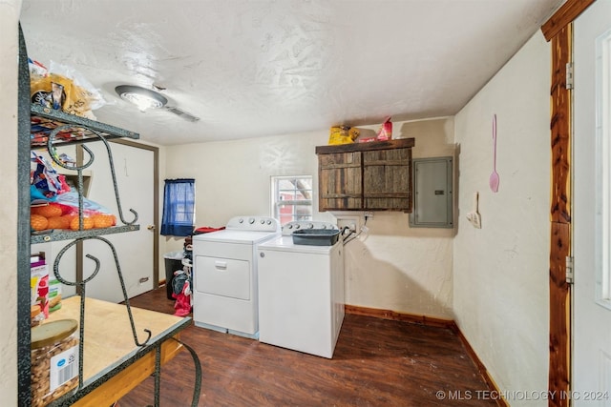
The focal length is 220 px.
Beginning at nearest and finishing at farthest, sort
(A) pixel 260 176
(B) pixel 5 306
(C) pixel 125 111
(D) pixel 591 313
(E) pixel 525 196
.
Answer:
(B) pixel 5 306 → (D) pixel 591 313 → (E) pixel 525 196 → (C) pixel 125 111 → (A) pixel 260 176

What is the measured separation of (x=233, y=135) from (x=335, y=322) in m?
2.54

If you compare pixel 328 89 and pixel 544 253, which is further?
pixel 328 89

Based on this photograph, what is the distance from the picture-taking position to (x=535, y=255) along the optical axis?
3.94 ft

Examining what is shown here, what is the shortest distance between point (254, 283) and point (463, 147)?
2422 millimetres

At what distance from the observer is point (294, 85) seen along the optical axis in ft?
5.50

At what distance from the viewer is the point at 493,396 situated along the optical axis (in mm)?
1557

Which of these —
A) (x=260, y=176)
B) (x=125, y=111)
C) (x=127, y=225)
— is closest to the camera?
(x=127, y=225)

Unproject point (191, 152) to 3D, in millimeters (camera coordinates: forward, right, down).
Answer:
(3420, -1740, -786)

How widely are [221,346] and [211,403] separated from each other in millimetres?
614

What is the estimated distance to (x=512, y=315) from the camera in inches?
54.4

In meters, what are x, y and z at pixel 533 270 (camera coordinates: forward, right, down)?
(1.21, 1.23, 0.36)

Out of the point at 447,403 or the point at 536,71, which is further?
the point at 447,403

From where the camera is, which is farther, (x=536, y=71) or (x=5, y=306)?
(x=536, y=71)

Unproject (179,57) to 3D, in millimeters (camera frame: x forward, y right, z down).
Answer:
(1335, -753, -870)

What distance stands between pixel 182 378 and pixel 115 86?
2297mm

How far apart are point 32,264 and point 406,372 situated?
7.68ft

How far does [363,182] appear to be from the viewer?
2354 millimetres

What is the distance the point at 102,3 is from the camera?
0.97 metres

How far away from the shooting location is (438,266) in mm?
2422

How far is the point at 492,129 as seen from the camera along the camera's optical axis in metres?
1.61

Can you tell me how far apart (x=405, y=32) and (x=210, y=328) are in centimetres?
300

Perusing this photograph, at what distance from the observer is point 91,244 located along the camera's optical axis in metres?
2.71
